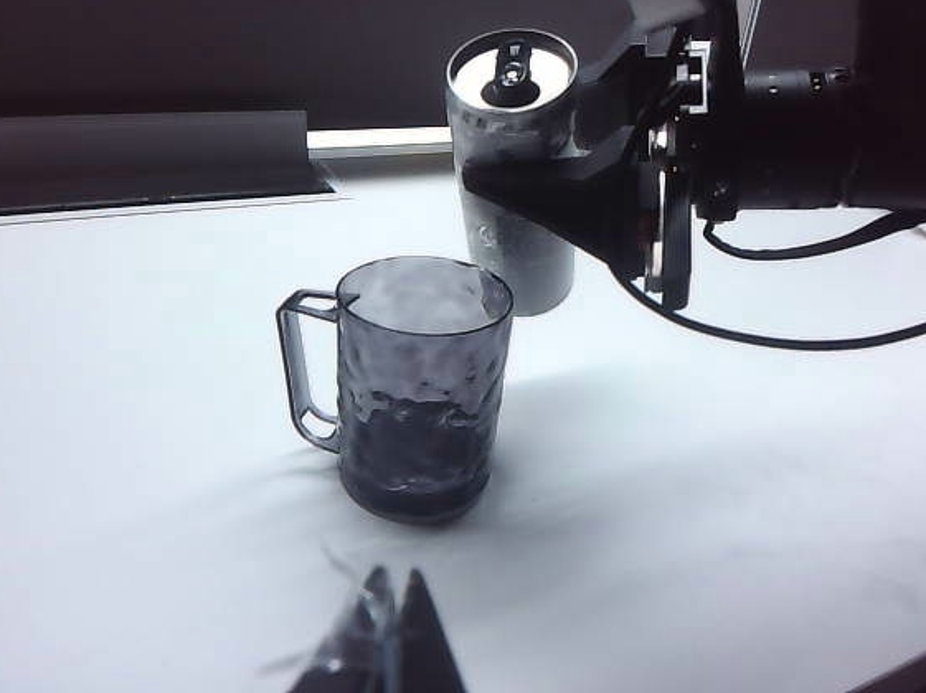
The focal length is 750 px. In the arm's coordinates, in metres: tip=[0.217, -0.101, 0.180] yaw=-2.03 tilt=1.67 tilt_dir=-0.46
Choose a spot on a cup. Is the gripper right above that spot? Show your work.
Cup: pixel (415, 386)
Where the gripper would land: below the image
Gap right in the image ≈ -0.011 m
Gap up in the image ≈ 0.190 m
Image right, in the arm's axes = (cos(yaw), sin(yaw)) = (cos(-2.03), sin(-2.03)) = (-0.443, -0.896)
Image up, in the arm's axes = (-sin(yaw), cos(yaw)) = (0.896, -0.443)
Move = gap right · image right + gap up · image up = -0.011 · (-0.443, -0.896) + 0.190 · (0.896, -0.443) = (0.175, -0.074) m
Target = tip + move = (0.217, -0.101) + (0.175, -0.074) = (0.392, -0.175) m
Length of the move = √(0.175² + (-0.074)²) = 0.190 m
Lined up (within 0.02 m)? 0.190 ≥ 0.02, so no
